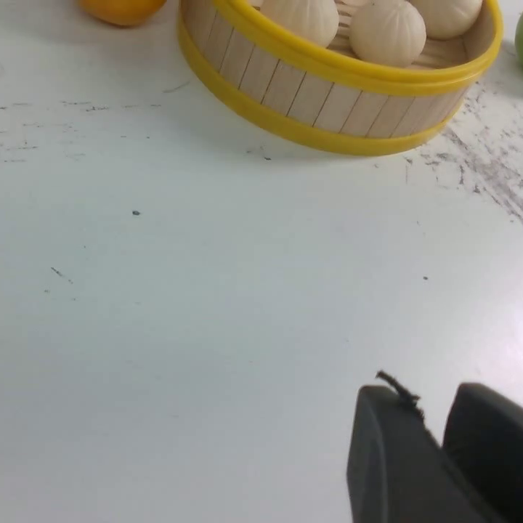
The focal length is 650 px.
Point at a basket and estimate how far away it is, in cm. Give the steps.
Pixel: (349, 106)
Edge pixels: (198, 77), (479, 77)
Span in pixels = 479 - 198 = 281 px
True span ≈ 18.1 cm
Depth = focal length * true span / span in pixels = 650 * 18.1 / 281 = 41.9 cm
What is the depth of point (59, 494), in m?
0.279
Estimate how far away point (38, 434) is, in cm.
29.1
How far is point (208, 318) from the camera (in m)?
0.344
